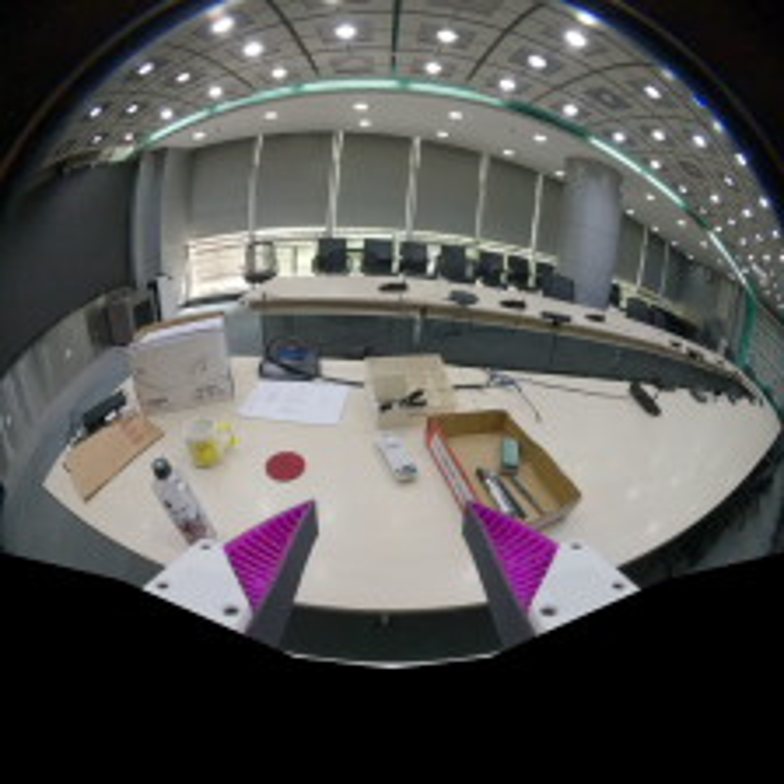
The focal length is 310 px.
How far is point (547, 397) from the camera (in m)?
0.994
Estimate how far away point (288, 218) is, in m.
4.318
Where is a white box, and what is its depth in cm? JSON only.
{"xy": [386, 379], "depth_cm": 83.3}
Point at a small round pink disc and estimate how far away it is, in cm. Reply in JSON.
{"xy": [285, 467], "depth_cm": 62.4}
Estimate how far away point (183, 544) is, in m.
0.404
